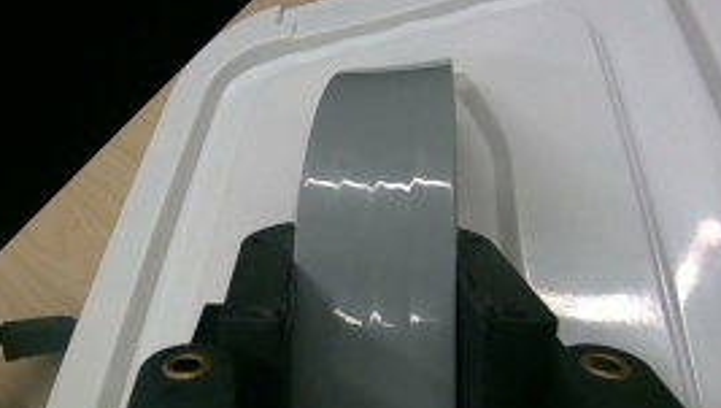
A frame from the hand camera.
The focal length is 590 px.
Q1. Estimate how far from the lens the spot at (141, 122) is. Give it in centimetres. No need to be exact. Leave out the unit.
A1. 43

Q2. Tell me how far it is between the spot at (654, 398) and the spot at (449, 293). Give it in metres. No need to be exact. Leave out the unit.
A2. 0.03

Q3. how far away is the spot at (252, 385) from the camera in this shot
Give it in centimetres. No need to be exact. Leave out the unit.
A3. 7

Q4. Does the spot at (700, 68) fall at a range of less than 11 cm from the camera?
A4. nope

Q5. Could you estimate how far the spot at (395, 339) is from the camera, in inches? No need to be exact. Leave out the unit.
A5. 3

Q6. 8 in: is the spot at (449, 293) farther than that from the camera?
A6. nope

